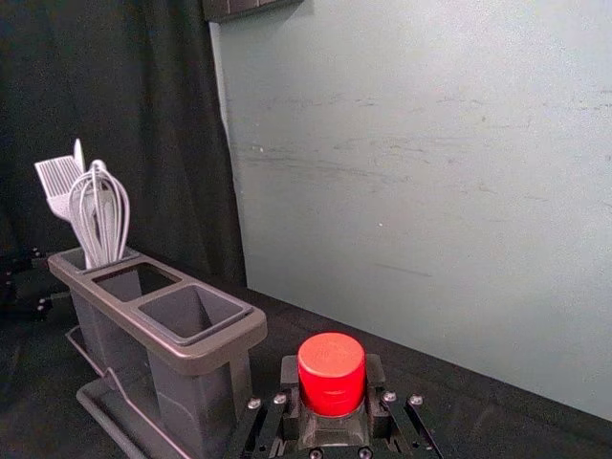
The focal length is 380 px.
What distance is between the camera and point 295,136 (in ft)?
2.749

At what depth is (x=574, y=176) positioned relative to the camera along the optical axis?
0.547 meters

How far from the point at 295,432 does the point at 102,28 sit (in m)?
0.909

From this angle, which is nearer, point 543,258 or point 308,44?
point 543,258

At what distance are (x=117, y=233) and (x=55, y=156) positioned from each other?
0.602 meters

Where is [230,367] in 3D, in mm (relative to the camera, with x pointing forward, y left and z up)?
(222, 44, -81)

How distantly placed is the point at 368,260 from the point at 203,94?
1.812 feet

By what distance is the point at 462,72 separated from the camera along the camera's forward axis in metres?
0.597

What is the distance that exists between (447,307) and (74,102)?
33.96 inches

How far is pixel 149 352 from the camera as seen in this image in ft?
0.809

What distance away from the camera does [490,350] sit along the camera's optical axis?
70.0 cm

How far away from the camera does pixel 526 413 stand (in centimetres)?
35.1

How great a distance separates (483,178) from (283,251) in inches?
19.99

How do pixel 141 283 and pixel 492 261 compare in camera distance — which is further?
pixel 492 261

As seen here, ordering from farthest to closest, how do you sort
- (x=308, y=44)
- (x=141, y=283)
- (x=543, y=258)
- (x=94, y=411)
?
(x=308, y=44)
(x=543, y=258)
(x=94, y=411)
(x=141, y=283)

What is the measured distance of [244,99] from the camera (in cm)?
90.0

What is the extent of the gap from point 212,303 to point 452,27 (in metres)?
0.576

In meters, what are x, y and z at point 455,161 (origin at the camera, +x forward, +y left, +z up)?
(0.644, -0.258, 0.119)

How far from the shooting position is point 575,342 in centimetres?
60.7

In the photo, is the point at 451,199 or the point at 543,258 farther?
the point at 451,199

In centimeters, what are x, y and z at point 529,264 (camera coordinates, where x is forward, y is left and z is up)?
(61.6, -36.9, -5.6)

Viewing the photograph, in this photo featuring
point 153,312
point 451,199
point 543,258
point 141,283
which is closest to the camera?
point 153,312

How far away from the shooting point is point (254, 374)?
438 mm
